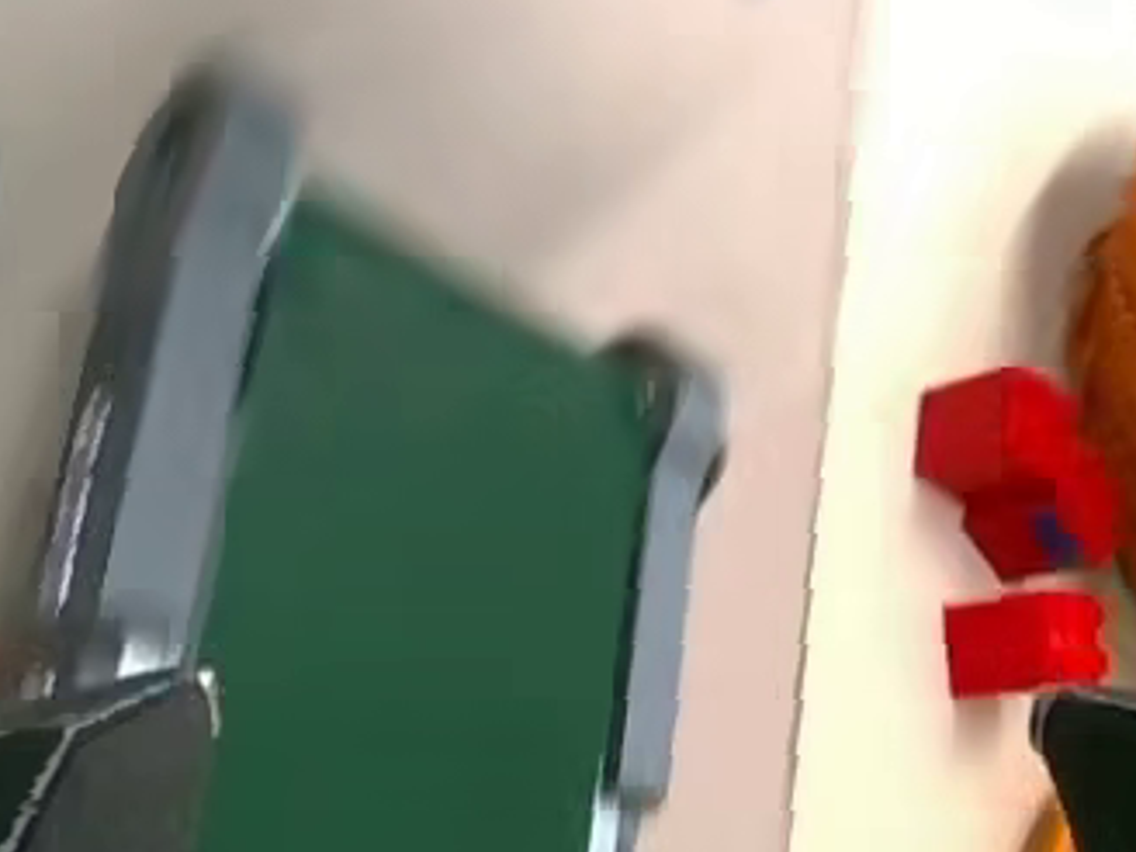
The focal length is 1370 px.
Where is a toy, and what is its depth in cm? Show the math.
Position in the image: (1030, 642)
Endpoints: (946, 651), (1100, 633)
Size in the image = √((1100 − 946)² + (651 − 633)²) = 155 px
Physical size ≈ 4.6 cm
Distance = focal length × physical size / size in the image = 1370 × 4.6 / 155 = 40.7 cm
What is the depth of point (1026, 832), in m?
0.449
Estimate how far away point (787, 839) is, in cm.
36.7
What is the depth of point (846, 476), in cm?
41.2
